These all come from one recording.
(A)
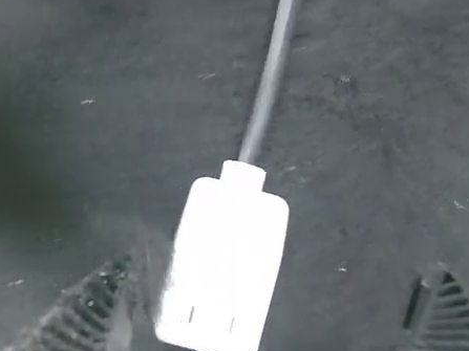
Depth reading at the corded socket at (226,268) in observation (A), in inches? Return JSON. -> {"answer_in": 5.3}
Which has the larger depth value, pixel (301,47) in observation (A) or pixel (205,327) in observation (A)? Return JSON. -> {"answer": "pixel (301,47) in observation (A)"}
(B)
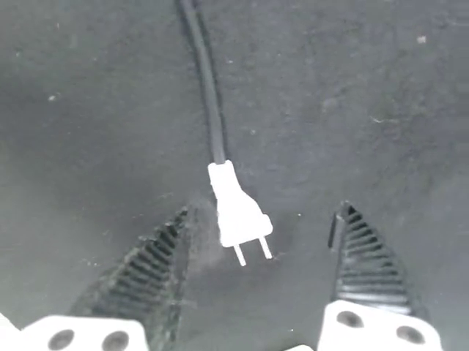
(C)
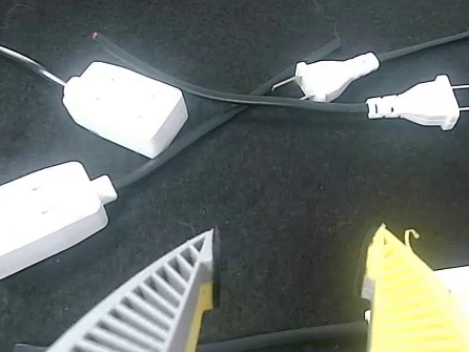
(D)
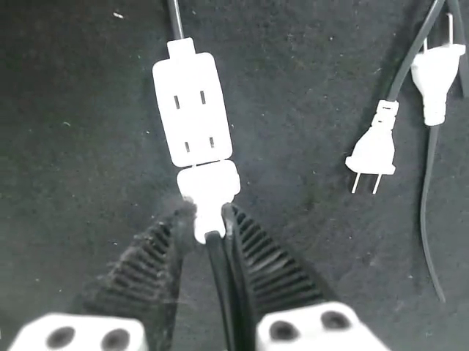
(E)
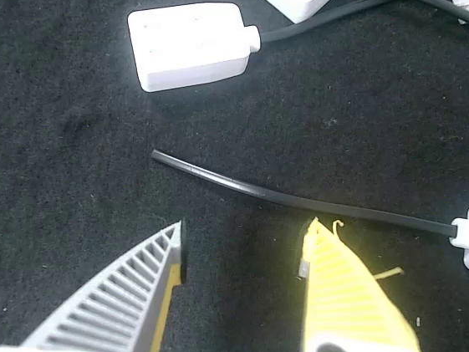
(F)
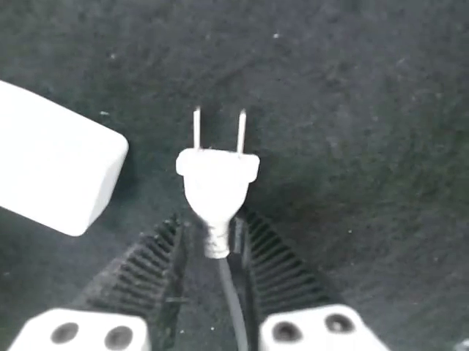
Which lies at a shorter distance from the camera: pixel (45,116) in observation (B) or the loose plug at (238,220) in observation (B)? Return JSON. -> {"answer": "pixel (45,116) in observation (B)"}
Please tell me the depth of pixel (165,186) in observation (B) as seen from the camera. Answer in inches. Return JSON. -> {"answer_in": 5.7}
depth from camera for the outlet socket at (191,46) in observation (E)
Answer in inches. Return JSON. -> {"answer_in": 6.1}
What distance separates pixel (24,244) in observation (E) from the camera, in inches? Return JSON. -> {"answer_in": 6.1}
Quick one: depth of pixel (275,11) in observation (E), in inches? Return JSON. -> {"answer_in": 7.1}
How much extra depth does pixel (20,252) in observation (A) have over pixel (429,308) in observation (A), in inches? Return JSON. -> {"answer_in": 1.5}
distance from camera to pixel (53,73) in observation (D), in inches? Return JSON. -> {"answer_in": 6.0}
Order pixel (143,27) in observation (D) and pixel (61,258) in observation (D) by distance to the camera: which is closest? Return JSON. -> {"answer": "pixel (143,27) in observation (D)"}
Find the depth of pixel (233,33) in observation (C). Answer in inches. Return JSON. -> {"answer_in": 9.9}
